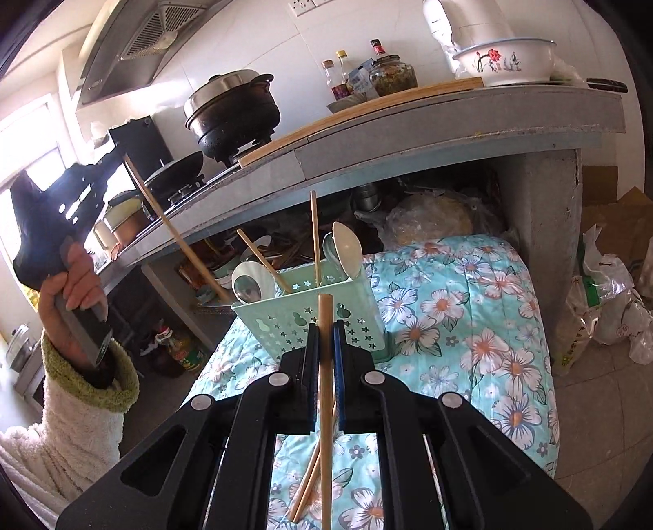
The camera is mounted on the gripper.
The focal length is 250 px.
Say the depth of pixel (323, 272).
Approximately 0.338 metres.
Tell me how far into the scene pixel (388, 79) sits, measured from the camera.
Approximately 0.497 metres.
What's the distance from my viewpoint to pixel (208, 258)?
Approximately 1.215 metres.
Depth reading at pixel (332, 271)?
Approximately 0.334 metres.
What distance is there between pixel (177, 310) and pixel (208, 258)?
Approximately 0.322 metres.
0.7 metres: is pixel (177, 310) farther than that from the camera? (yes/no)
Yes.
